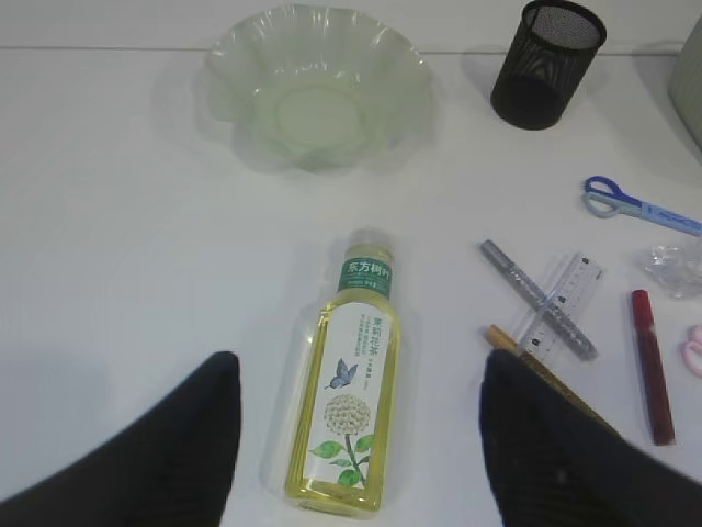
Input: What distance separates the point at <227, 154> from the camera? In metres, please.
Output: 0.521 m
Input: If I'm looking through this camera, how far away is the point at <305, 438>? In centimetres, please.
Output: 33.2 cm
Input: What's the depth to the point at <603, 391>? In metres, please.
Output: 0.431 m
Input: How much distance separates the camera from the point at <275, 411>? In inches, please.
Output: 15.5 in
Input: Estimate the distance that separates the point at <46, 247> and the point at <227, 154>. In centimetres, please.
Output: 17.5 cm
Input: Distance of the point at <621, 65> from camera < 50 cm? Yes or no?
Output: no
